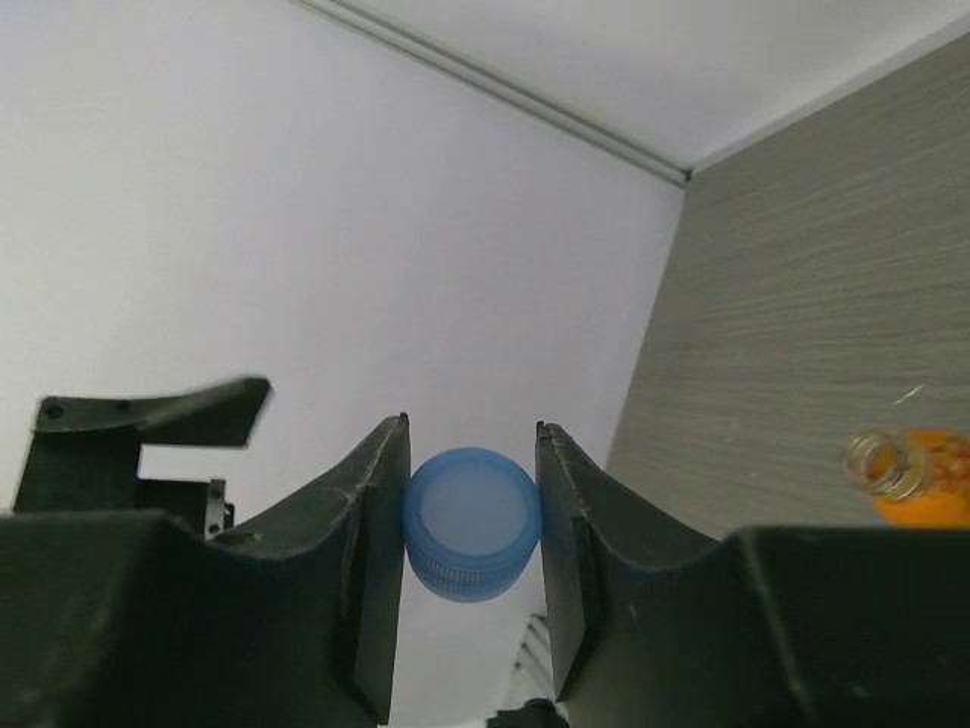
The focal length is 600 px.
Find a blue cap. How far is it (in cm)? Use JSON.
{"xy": [472, 524], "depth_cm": 12.7}
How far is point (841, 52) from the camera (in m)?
0.617
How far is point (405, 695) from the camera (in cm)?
82.9
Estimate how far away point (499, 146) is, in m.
0.875
